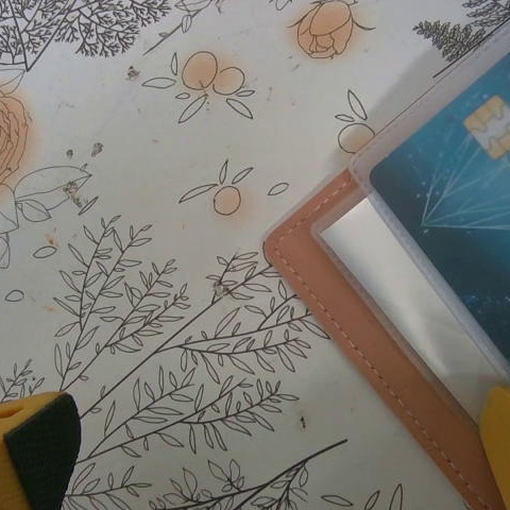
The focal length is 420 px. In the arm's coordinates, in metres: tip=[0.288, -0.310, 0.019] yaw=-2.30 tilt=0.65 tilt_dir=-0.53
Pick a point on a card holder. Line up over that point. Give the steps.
Card holder: pixel (358, 332)
Where the gripper would land: (285, 402)
Gap right in the picture ≈ 0.019 m
Gap up in the picture ≈ 0.017 m
Picture right, in the arm's axes = (cos(yaw), sin(yaw)) = (cos(-2.30), sin(-2.30)) = (-0.666, -0.746)
Picture up, in the arm's axes = (-sin(yaw), cos(yaw)) = (0.746, -0.666)
Move = gap right * picture right + gap up * picture up = 0.019 * (-0.666, -0.746) + 0.017 * (0.746, -0.666) = (0.000, -0.025) m
New position = tip + move = (0.288, -0.310) + (0.000, -0.025) = (0.288, -0.335) m
Length of the move = sqrt(0.000^2 + (-0.025)^2) = 0.025 m
Lined up before moving (within 0.02 m)? 0.025 >= 0.02, so no
